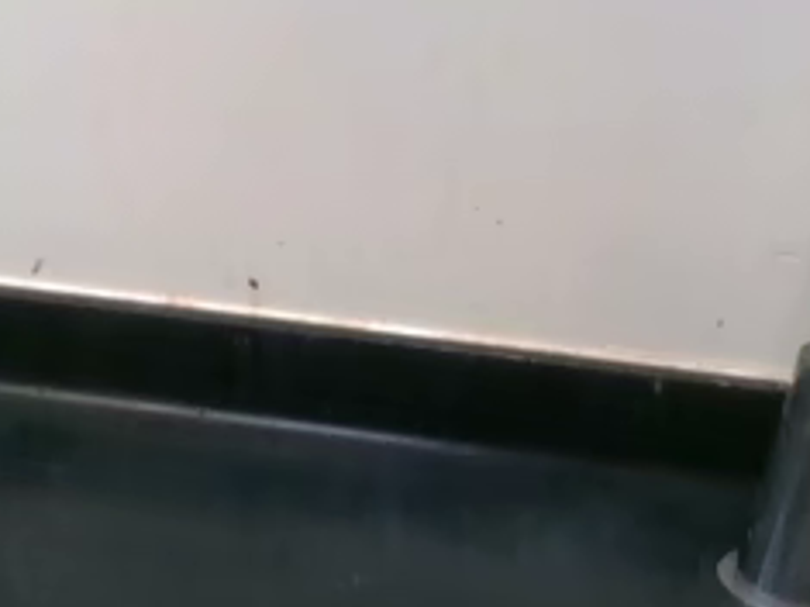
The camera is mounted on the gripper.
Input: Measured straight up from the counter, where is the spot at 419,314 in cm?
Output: Its height is 5.2cm.
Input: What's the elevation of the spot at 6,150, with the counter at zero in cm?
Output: It's 10.5cm up.
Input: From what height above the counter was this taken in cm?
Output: It's 24.2cm up.
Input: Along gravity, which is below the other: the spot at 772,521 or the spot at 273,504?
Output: It's the spot at 273,504.
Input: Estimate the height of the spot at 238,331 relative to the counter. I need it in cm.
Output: Its height is 4.1cm.
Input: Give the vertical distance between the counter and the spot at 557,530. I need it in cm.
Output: Its height is 0.0cm.
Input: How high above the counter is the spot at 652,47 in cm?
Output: It's 17.1cm up.
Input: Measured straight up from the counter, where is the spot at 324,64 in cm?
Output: Its height is 15.3cm.
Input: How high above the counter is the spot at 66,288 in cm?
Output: Its height is 4.7cm.
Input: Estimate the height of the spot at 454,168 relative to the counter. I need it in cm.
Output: Its height is 11.7cm.
